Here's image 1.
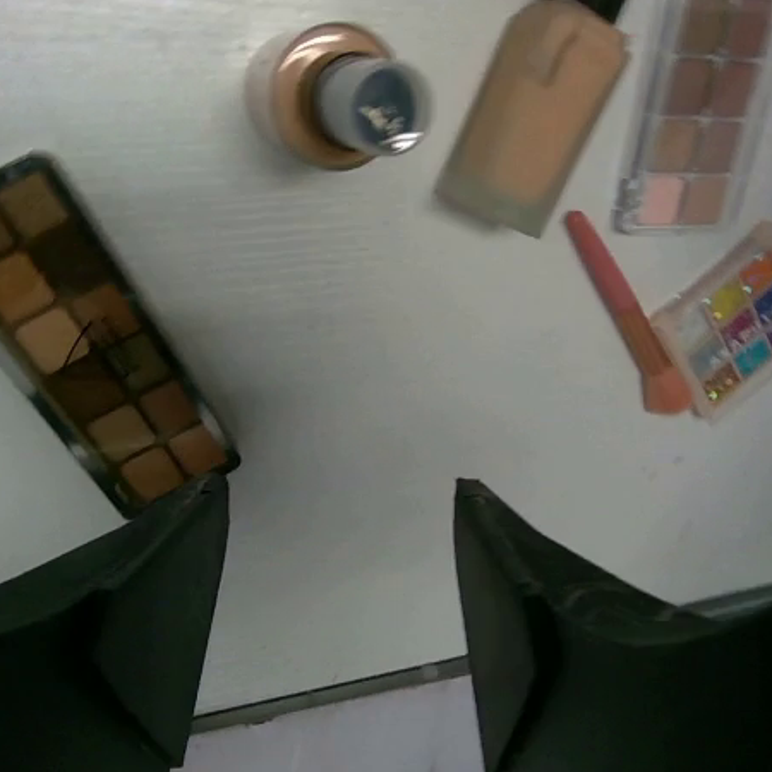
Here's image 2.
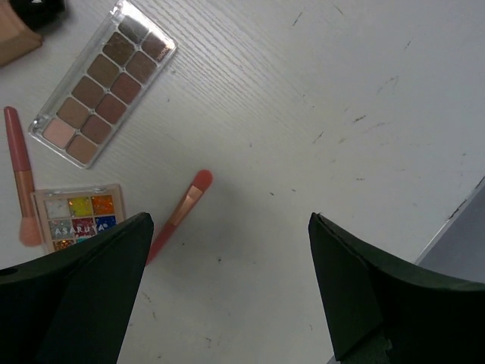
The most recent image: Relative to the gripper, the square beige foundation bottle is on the left.
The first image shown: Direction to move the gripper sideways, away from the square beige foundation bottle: left.
